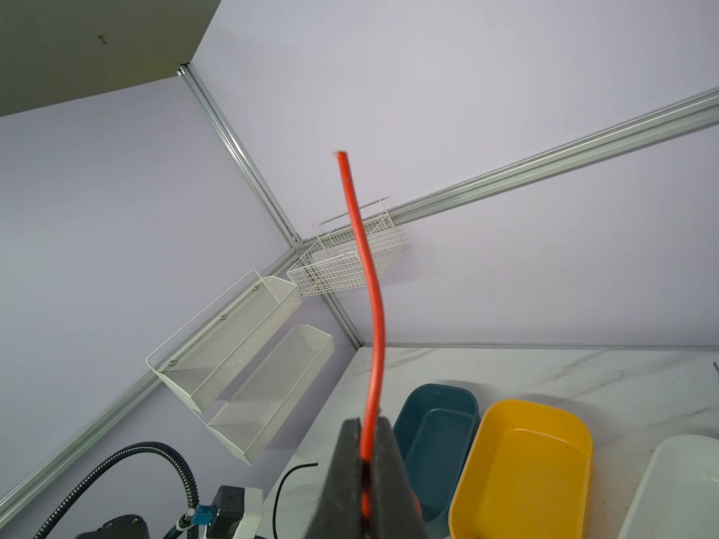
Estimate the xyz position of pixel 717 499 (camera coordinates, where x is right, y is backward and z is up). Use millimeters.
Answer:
(444, -376, -266)

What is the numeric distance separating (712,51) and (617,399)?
485 millimetres

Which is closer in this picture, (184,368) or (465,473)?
(465,473)

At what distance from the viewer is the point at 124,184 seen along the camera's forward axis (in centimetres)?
68.1

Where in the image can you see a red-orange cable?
(379, 327)

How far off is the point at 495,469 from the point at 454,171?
512 mm

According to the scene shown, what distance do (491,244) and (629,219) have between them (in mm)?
221

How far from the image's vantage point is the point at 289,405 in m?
0.744

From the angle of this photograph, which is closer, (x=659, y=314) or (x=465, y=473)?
(x=465, y=473)

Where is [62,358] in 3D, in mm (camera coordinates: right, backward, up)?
(-559, -580, -156)

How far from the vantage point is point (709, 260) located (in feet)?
1.514

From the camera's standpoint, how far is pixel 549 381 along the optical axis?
61.0 cm

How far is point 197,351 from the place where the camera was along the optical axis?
0.724m

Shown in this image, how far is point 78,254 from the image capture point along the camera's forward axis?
61.3cm

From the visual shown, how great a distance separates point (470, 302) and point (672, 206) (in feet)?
1.310

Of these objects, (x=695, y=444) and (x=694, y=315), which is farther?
(x=694, y=315)

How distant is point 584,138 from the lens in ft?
1.483

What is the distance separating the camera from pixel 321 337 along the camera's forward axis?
0.861 m
